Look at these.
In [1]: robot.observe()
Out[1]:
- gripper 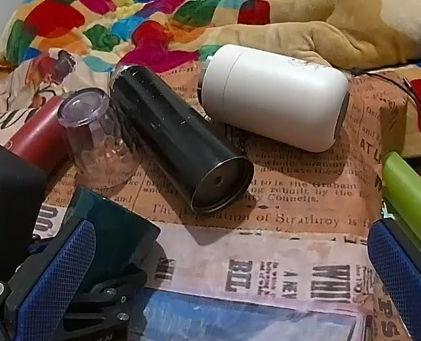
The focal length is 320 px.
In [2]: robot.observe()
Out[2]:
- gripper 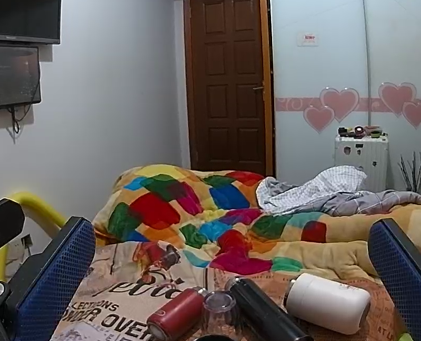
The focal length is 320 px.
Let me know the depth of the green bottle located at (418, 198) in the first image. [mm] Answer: The camera is 396 millimetres from the green bottle located at (418, 198) in the first image.
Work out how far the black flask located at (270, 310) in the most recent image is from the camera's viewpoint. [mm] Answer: 500 millimetres, roughly.
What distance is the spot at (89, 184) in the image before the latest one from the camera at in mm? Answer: 324 millimetres or so.
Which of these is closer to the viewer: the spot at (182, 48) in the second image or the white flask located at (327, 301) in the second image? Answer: The white flask located at (327, 301) in the second image is closer.
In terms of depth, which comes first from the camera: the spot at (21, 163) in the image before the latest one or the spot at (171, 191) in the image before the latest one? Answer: the spot at (21, 163) in the image before the latest one
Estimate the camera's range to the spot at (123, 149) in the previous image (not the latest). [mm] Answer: It's 313 millimetres away.
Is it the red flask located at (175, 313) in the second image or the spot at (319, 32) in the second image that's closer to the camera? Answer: Going with the red flask located at (175, 313) in the second image.
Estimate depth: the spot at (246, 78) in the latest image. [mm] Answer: Roughly 2949 millimetres.
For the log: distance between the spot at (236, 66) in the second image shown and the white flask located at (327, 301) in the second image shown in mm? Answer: I'd say 2750 millimetres.
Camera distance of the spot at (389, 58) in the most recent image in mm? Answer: I'd estimate 1960 millimetres.
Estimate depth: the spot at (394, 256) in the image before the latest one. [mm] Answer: Around 92 millimetres.
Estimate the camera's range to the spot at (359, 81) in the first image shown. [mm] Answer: About 496 millimetres from the camera.
